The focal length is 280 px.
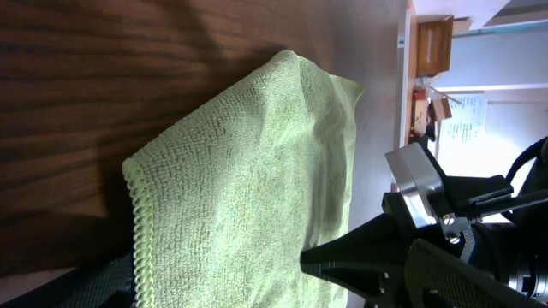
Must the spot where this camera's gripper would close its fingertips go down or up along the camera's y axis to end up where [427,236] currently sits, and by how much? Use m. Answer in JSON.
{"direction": "down", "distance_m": 0.022}

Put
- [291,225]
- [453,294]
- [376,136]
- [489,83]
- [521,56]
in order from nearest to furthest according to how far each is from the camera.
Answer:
[453,294]
[291,225]
[376,136]
[521,56]
[489,83]

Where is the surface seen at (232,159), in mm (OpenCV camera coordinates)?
(-19, 2, 125)

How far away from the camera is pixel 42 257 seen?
7.2 centimetres

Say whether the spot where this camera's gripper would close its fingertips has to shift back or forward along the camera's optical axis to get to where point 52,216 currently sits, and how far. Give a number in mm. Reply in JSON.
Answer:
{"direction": "back", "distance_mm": 22}

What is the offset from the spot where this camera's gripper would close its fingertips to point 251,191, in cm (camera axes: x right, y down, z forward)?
(-1.2, -1.4, 5.3)

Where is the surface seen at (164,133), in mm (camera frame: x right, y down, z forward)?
(-40, -7, 101)

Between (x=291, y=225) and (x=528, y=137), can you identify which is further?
(x=528, y=137)

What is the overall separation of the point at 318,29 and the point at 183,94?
160 millimetres

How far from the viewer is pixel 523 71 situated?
96.67 inches

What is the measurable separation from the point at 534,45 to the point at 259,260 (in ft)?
10.782

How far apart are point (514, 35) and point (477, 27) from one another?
111.3 centimetres

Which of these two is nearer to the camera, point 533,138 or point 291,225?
point 291,225

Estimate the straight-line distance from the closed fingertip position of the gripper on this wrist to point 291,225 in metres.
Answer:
0.102

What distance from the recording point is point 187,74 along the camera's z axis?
0.363 ft

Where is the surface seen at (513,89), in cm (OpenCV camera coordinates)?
(228.2, -62.5, 264.1)

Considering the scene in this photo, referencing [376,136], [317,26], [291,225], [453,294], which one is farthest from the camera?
[376,136]

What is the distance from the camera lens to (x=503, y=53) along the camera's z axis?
2472 millimetres

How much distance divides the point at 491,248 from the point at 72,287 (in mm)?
235

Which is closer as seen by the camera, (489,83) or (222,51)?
(222,51)

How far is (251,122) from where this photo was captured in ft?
0.447

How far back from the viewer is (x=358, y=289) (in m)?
0.216

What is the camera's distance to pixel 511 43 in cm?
242.0

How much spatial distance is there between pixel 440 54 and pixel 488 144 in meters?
1.965

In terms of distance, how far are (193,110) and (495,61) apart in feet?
10.717

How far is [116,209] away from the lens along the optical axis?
8.8cm

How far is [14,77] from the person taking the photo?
6.4cm
